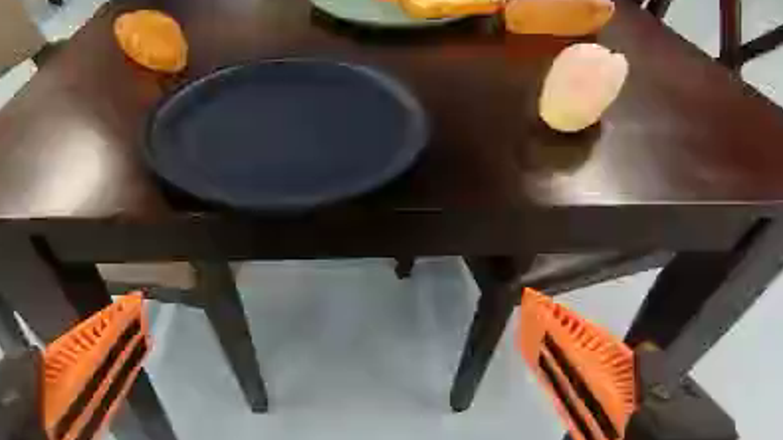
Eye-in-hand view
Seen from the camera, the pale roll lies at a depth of 41 centimetres.
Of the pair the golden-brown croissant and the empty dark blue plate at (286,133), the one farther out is the golden-brown croissant.
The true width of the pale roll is 6 centimetres.
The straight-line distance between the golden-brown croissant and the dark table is 38 centimetres.
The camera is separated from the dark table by 38 centimetres.
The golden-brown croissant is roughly 8 centimetres across.
